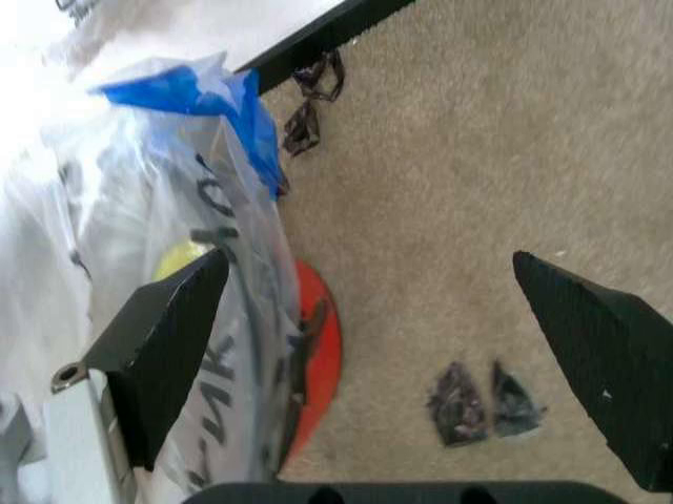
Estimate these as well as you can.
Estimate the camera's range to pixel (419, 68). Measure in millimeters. 443 millimeters
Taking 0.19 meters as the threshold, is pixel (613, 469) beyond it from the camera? yes
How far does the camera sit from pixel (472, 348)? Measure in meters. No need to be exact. 0.39 meters
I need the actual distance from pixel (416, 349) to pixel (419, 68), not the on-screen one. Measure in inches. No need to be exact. 11 inches
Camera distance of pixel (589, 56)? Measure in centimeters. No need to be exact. 39 centimeters
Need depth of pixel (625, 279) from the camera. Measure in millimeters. 355 millimeters
